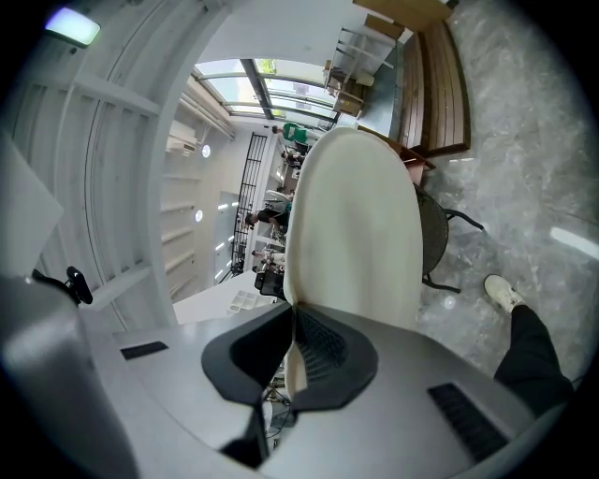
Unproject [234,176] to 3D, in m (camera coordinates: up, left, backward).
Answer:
(3.490, 3.674, -7.341)

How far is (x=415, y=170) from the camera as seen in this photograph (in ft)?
3.076

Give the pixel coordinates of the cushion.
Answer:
(360,224)

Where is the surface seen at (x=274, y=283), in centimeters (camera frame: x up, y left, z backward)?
(-94.9, 48.6, -276.9)

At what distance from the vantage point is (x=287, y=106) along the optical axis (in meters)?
4.118

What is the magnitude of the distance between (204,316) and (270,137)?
27.661 feet

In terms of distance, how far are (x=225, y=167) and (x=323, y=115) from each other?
5890 millimetres

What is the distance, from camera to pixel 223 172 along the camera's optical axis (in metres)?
7.182

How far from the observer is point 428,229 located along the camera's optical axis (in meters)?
0.545

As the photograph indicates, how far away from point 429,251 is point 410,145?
1.027 metres

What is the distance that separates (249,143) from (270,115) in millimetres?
2435

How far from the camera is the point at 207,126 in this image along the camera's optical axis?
5.060 metres

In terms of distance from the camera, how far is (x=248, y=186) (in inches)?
299.89

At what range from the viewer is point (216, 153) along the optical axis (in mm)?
6599

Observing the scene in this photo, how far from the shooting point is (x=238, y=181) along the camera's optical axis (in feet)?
24.562
